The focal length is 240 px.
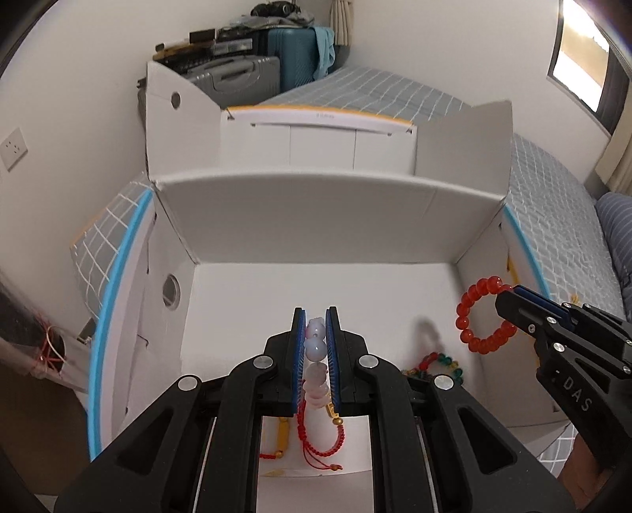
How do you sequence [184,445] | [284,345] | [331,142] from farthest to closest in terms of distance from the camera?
1. [331,142]
2. [284,345]
3. [184,445]

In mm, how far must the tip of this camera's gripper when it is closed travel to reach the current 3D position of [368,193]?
114

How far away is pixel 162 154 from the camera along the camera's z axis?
166 mm

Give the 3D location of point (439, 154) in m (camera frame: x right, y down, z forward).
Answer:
(0.192, -0.162, 0.315)

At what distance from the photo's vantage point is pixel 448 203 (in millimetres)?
196

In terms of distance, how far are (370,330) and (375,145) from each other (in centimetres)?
30.7

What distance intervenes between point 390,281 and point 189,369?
0.231 m

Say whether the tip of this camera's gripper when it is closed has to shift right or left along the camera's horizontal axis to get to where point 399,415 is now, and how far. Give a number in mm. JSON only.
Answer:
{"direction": "right", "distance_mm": 22}

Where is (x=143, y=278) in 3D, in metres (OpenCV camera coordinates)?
(-0.126, 0.014, 0.146)

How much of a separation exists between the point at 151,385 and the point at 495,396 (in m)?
0.329

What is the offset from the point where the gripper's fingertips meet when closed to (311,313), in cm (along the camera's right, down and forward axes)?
(-0.3, 1.8, 10.7)

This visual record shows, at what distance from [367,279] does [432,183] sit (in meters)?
0.126

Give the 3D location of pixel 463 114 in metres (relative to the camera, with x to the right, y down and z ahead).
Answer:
(0.202, -0.196, 0.238)

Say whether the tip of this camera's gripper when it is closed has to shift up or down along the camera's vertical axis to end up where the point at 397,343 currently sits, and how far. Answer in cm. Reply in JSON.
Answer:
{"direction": "down", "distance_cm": 5.0}

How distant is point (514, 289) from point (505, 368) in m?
0.122

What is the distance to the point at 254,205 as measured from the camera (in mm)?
191

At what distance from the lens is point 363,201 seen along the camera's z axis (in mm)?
195

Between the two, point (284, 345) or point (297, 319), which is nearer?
point (284, 345)

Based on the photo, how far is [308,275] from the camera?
0.852ft

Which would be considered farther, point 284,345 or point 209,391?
point 284,345

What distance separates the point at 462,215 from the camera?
0.209 m

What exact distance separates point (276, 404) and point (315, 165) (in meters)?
0.373

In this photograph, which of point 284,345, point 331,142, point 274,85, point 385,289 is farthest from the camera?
point 274,85

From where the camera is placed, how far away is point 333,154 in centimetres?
37.5

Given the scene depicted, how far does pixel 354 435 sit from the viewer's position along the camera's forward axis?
17.4 centimetres

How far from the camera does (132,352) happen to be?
12.1 centimetres
